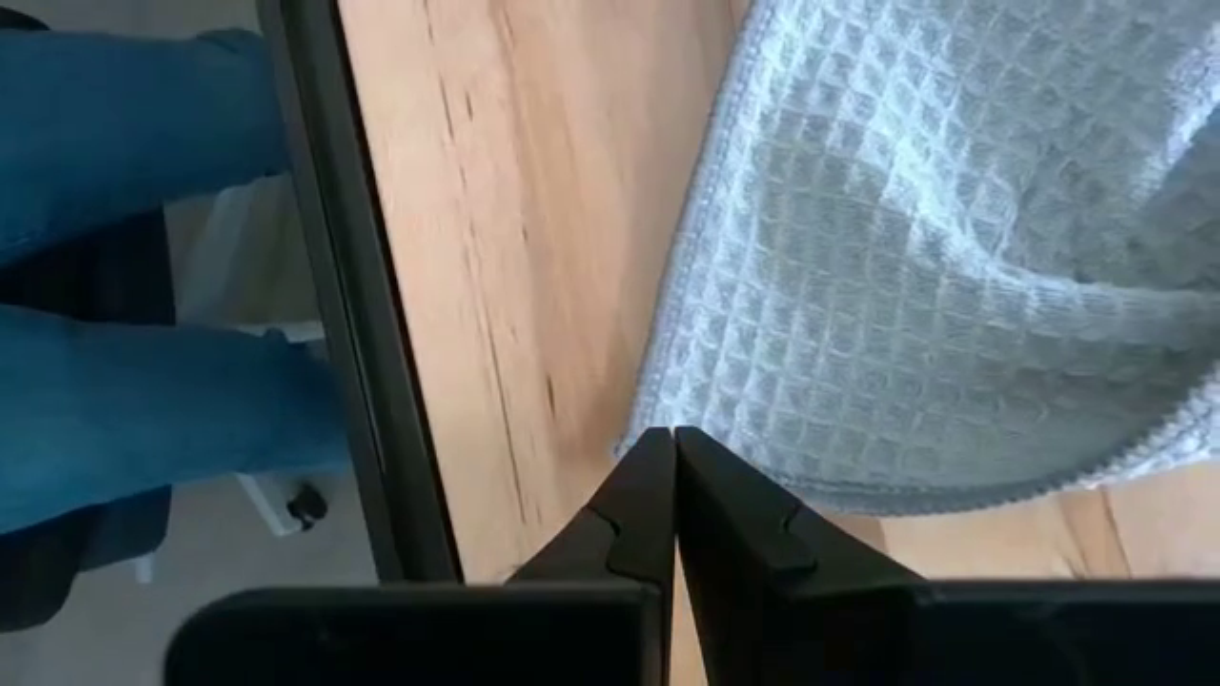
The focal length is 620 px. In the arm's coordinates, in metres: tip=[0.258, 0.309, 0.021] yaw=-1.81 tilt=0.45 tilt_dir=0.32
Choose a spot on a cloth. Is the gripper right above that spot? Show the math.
Cloth: pixel (938, 324)
Spot straight below the gripper: (689, 436)
Error right in the picture: about 0.046 m
Error up in the picture: about 0.023 m
Picture right, in the arm's axes = (cos(yaw), sin(yaw)) = (cos(-1.81), sin(-1.81)) = (-0.237, -0.972)
Picture up, in the arm's axes = (-sin(yaw), cos(yaw)) = (0.972, -0.237)
Move = error right * picture right + error up * picture up = 0.046 * (-0.237, -0.972) + 0.023 * (0.972, -0.237) = (0.011, -0.050) m
Goal = tip + move = (0.258, 0.309) + (0.011, -0.050) = (0.269, 0.259) m
Length of the move = sqrt(0.011^2 + (-0.050)^2) = 0.051 m
Lined up (within 0.02 m)? 0.051 >= 0.02, so no
